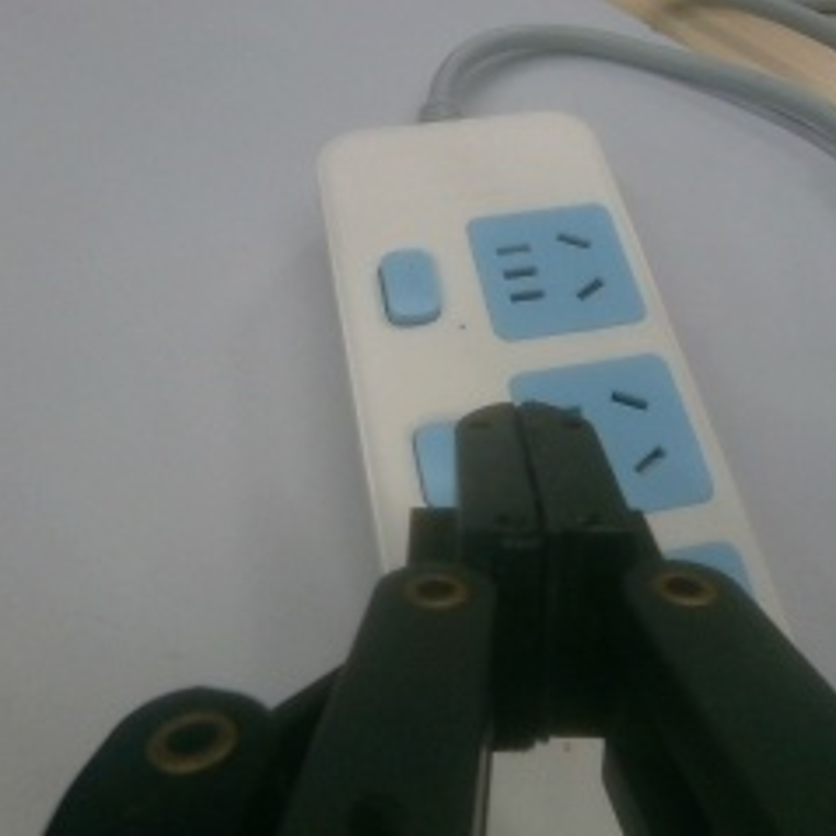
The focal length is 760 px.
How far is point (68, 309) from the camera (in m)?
0.195
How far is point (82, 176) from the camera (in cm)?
21.5
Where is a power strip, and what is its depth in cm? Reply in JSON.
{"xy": [515, 313], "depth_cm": 16.6}
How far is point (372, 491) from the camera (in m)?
0.147
